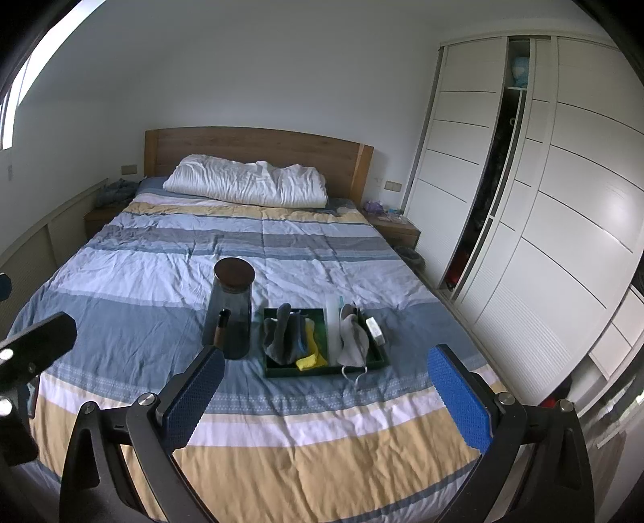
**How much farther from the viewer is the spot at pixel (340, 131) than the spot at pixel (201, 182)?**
The gap is 1.4 ft.

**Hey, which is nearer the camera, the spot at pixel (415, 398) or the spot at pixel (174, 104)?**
The spot at pixel (415, 398) is closest.

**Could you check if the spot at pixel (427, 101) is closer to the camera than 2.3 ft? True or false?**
False

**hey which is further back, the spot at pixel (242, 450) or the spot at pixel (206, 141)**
That would be the spot at pixel (206, 141).

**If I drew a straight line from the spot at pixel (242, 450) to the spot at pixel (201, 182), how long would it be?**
Around 4.7 ft.

